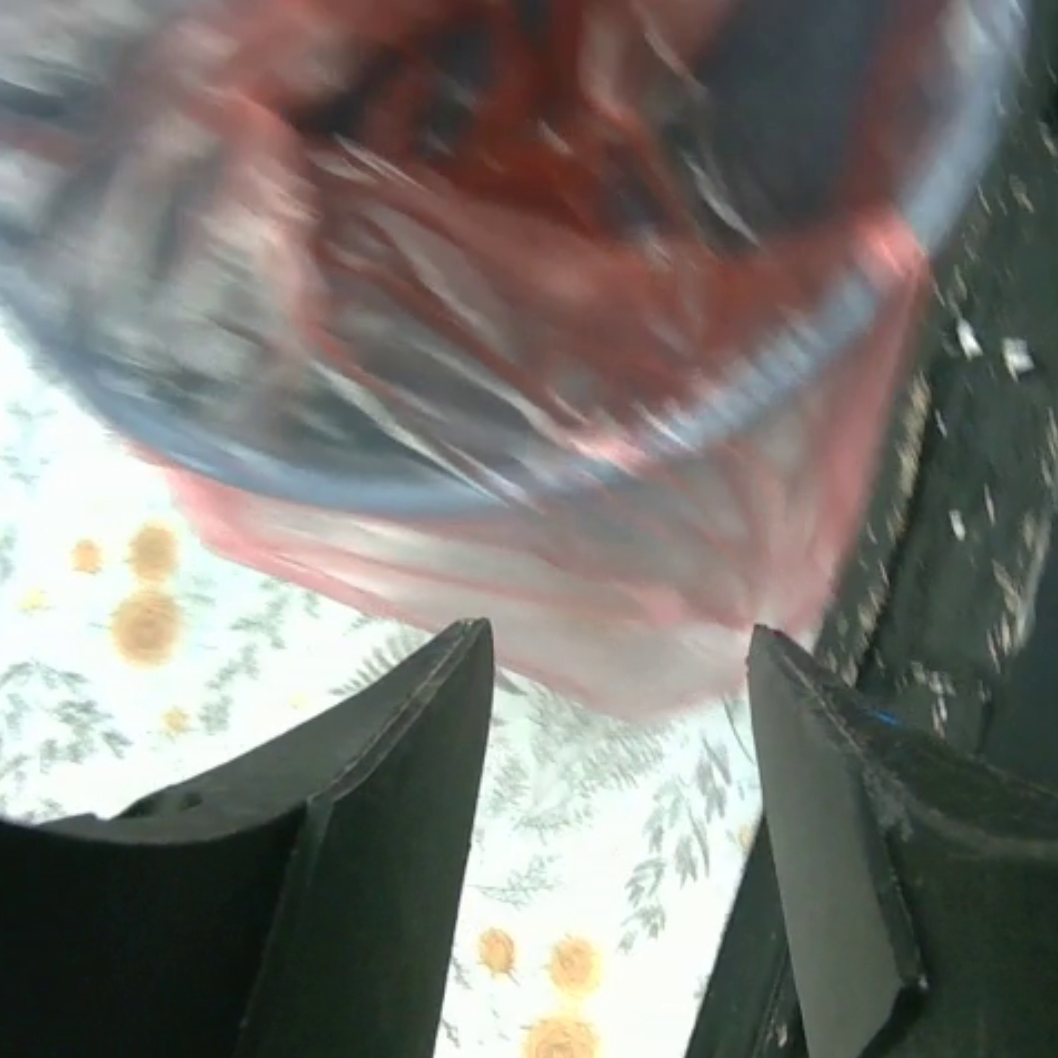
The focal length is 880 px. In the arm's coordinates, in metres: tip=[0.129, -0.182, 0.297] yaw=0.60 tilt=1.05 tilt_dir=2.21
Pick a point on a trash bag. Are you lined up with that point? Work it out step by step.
Trash bag: pixel (490, 307)
Spot straight below the gripper: (673, 677)
Error right in the picture: about -0.035 m
Error up in the picture: about 0.081 m
Picture right, in the arm's axes = (cos(yaw), sin(yaw)) = (cos(0.60), sin(0.60)) = (0.825, 0.565)
Picture up, in the arm's axes = (-sin(yaw), cos(yaw)) = (-0.565, 0.825)
Move = error right * picture right + error up * picture up = -0.035 * (0.825, 0.565) + 0.081 * (-0.565, 0.825) = (-0.075, 0.047) m
Goal = tip + move = (0.129, -0.182) + (-0.075, 0.047) = (0.054, -0.135) m
Length of the move = sqrt((-0.075)^2 + 0.047^2) = 0.089 m
Lined up (within 0.02 m)? 0.089 >= 0.02, so no
